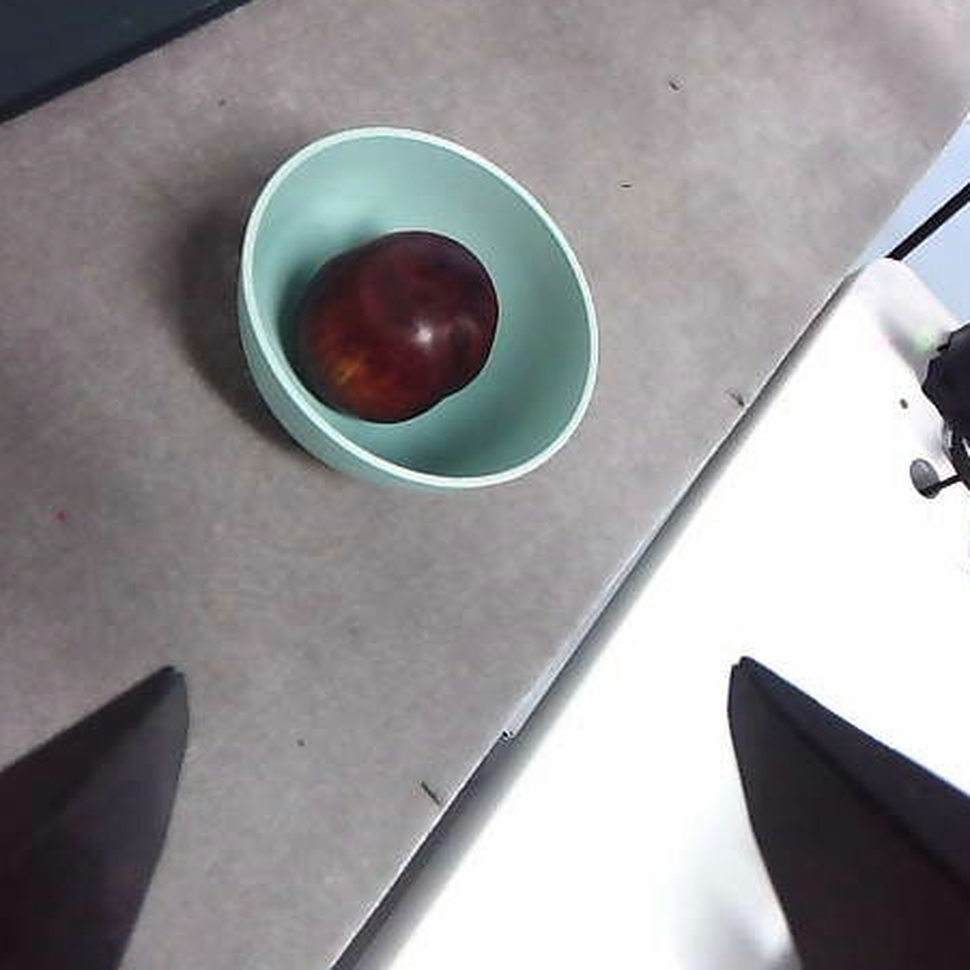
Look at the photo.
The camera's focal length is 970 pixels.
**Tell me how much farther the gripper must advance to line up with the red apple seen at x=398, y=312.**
182 mm

